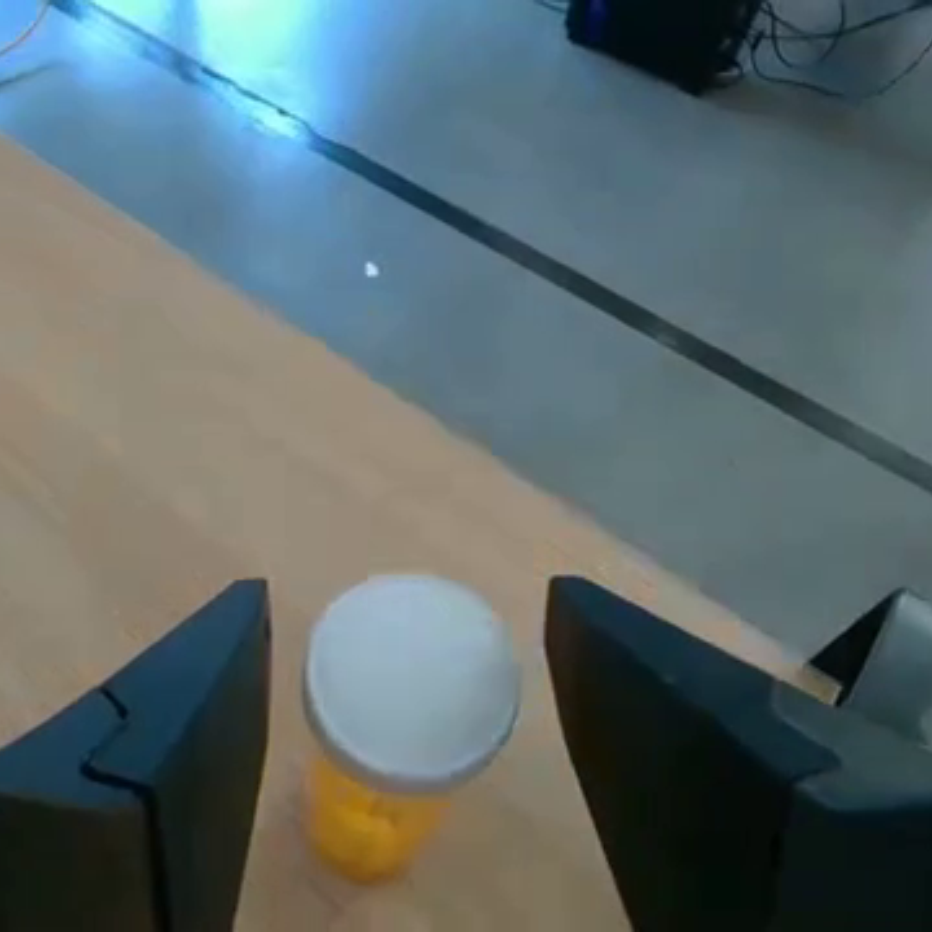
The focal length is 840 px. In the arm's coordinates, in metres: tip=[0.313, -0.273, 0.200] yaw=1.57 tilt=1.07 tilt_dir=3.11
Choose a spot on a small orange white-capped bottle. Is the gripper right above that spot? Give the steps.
Small orange white-capped bottle: at (397, 721)
Spot straight below the gripper: (426, 611)
Offset right in the image ≈ -0.005 m
Offset up in the image ≈ -0.019 m
Image right, in the arm's axes = (cos(yaw), sin(yaw)) = (cos(1.57), sin(1.57)) = (0.001, 1.000)
Image up, in the arm's axes = (-sin(yaw), cos(yaw)) = (-1.000, 0.001)
Move = offset right · image right + offset up · image up = -0.005 · (0.001, 1.000) + (-0.019) · (-1.000, 0.001) = (0.019, -0.005) m
Target = tip + move = (0.313, -0.273) + (0.019, -0.005) = (0.332, -0.278) m
Length of the move = √(0.019² + (-0.005)²) = 0.01965 m
Lined up (within 0.02 m)? 0.01965 < 0.02, so yes
